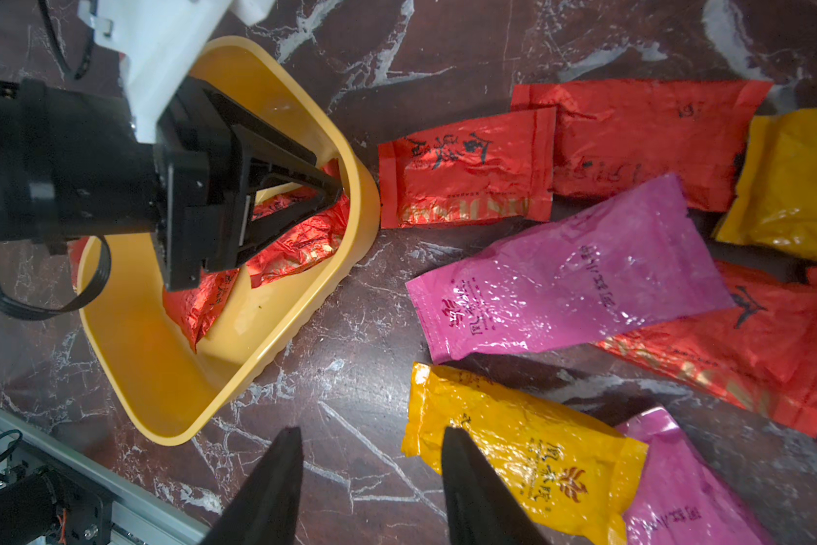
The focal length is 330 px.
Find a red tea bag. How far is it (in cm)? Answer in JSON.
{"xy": [467, 172], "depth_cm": 18.5}
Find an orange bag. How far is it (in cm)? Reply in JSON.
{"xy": [705, 353], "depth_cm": 14.3}
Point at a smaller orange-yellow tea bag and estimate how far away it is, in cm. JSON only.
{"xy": [568, 465], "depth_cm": 16.2}
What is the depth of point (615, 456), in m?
0.159
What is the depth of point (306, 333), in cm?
26.0
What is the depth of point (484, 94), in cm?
20.6
